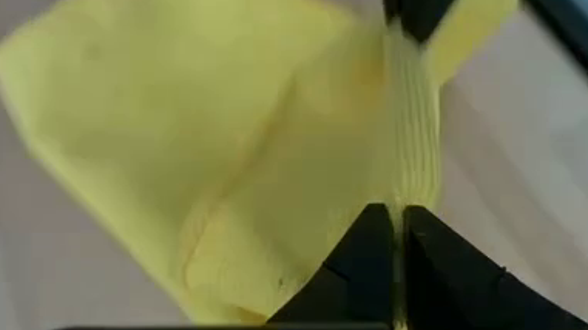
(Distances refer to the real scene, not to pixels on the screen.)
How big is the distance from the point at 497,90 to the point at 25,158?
226mm

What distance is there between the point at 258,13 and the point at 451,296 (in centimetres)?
21.1

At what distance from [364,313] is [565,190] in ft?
0.661

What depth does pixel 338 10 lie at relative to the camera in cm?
26.6

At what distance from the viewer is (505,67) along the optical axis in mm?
254

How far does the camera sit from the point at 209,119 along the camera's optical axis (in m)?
0.226

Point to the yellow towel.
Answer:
(398, 178)

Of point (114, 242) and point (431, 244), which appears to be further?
point (114, 242)

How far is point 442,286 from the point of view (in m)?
0.072

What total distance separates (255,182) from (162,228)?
0.131ft

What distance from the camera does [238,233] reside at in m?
0.199

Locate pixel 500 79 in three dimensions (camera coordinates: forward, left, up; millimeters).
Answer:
(251, -109, 45)

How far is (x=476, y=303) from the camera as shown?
6.2cm

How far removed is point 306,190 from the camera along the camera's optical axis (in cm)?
20.0

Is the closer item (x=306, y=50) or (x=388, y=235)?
(x=388, y=235)

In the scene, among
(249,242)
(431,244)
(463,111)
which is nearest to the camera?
(431,244)

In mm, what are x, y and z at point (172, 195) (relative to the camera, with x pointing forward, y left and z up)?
(211, 49, -12)

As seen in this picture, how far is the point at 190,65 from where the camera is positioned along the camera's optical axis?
236 millimetres
